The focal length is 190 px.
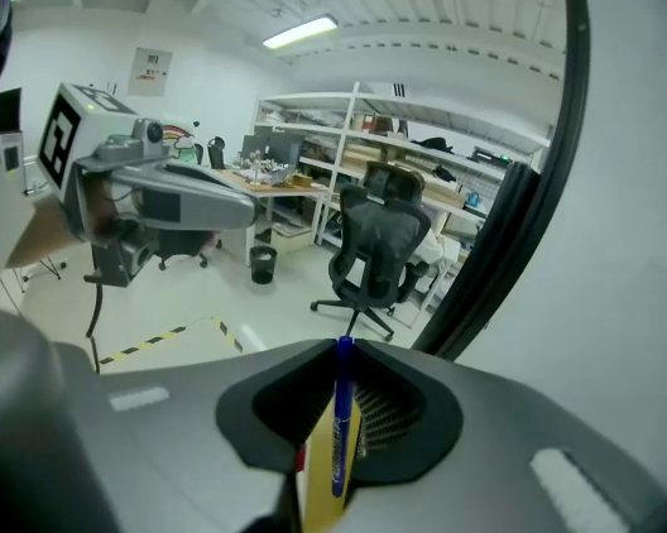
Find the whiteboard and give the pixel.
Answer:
(646,243)

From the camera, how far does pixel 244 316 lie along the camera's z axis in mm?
1292

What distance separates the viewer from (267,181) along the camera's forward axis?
5.274 feet

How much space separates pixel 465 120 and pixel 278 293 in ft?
7.42

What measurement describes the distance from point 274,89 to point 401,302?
3673mm

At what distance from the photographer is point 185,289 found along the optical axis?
1.30 metres

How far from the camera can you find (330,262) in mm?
1264

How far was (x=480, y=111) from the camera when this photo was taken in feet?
7.83

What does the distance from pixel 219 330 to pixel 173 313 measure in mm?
368

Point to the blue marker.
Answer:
(340, 432)

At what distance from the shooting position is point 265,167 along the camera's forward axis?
76.47 inches

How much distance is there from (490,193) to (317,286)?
2.74 m

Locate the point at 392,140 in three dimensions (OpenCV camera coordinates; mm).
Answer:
(534, -1156, 1499)

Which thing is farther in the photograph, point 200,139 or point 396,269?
point 200,139

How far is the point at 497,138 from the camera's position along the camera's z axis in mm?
1231

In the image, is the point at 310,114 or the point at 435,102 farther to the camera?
the point at 310,114

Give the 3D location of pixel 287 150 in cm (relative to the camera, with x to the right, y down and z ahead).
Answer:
(-51.4, -123.2, 182.8)

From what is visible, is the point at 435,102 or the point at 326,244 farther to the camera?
the point at 326,244

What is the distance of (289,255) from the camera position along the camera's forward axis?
6.803 ft
